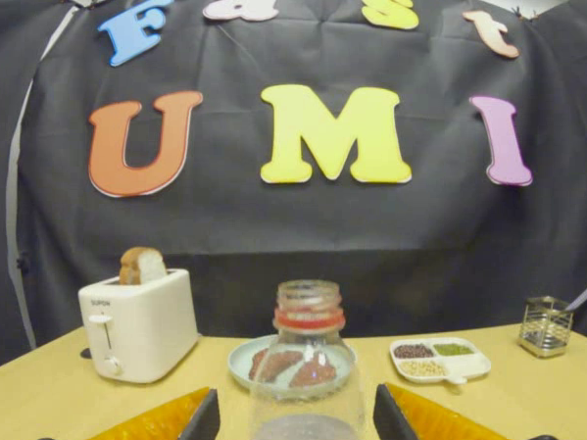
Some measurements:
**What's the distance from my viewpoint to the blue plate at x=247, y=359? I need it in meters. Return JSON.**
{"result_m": 0.421}

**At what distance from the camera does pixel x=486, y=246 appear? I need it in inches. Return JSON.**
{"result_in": 27.1}

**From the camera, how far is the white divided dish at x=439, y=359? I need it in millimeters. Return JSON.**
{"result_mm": 404}

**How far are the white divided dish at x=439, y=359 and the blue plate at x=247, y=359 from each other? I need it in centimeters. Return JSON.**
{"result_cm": 29.2}

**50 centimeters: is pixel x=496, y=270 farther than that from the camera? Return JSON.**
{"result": true}

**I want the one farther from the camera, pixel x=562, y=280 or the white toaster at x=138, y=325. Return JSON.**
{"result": "pixel x=562, y=280"}

